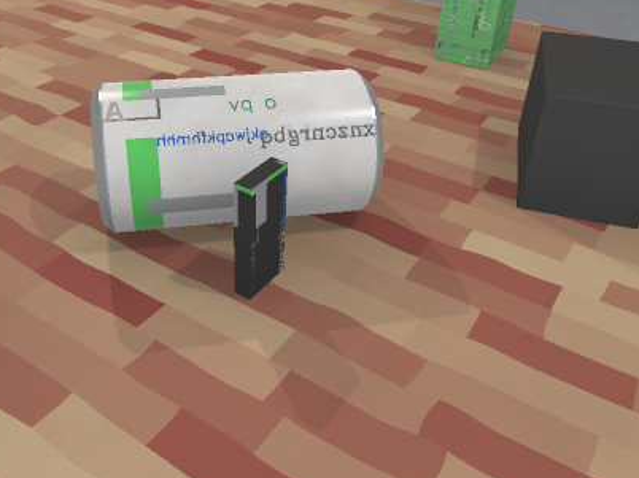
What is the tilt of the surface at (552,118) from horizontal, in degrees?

about 90°

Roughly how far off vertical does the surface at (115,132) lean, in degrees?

about 47°

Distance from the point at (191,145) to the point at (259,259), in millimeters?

about 54 mm

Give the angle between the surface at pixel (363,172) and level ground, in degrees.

about 86°

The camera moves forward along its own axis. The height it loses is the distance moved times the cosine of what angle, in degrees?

about 54°

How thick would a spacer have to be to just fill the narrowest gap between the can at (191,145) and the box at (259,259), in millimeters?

about 11 mm

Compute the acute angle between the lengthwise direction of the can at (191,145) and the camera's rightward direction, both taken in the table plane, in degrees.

about 14°

